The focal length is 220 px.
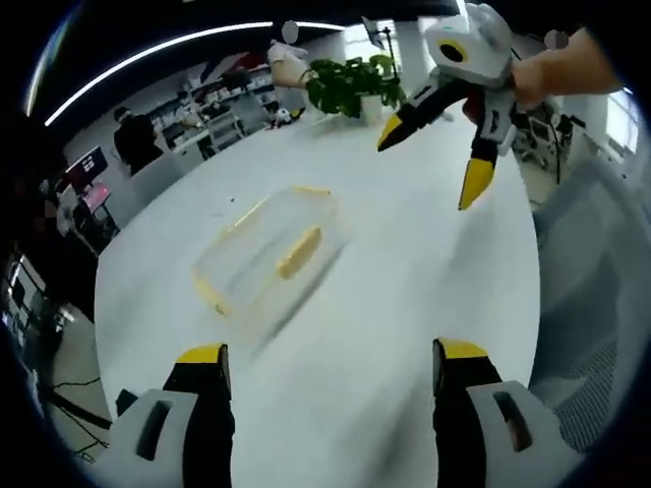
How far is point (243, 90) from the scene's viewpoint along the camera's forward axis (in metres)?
3.525

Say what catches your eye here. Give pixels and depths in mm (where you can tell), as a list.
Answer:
- round white bench [407,305]: 210 mm
- clear rectangular plastic food container [267,253]
- green potted plant [350,86]: 571 mm

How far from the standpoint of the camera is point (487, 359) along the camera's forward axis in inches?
2.54

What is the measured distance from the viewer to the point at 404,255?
0.843ft

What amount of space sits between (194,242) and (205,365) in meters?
0.374

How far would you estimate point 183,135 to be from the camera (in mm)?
3094

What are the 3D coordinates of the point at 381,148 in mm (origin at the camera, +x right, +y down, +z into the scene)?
(60, -114, 234)

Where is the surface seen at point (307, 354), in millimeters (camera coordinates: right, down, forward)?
(-23, 108, 193)

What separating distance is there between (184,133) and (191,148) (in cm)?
188.7

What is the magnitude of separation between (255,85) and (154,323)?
5.107m

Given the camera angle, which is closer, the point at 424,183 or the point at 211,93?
the point at 424,183

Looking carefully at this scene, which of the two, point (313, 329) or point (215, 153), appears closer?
point (313, 329)

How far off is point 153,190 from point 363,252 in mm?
983

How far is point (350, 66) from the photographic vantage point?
1.853 feet

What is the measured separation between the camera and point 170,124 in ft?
9.491

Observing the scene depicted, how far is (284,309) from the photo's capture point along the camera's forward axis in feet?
0.768

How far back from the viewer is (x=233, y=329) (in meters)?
0.223

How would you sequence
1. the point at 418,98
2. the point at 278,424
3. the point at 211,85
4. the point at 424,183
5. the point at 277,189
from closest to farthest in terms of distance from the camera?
the point at 278,424
the point at 418,98
the point at 424,183
the point at 277,189
the point at 211,85
